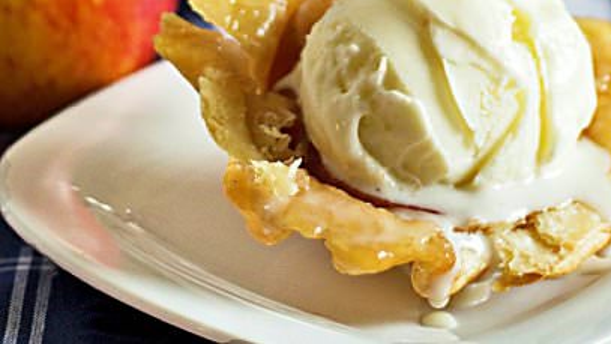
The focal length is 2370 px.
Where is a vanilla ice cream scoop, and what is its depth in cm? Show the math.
Location: (446, 75)
Endpoints: (302, 105), (587, 48)
Size in the image = √((587 − 302)² + (105 − 48)²) = 291 px
Actual size ≈ 5.8 cm
Depth = focal length × actual size / size in the image = 2370 × 5.8 / 291 = 47.2 cm
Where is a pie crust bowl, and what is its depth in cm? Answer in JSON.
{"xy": [291, 165], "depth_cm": 45.8}
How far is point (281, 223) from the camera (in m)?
0.451
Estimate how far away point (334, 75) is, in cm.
47.1
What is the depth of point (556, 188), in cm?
47.5
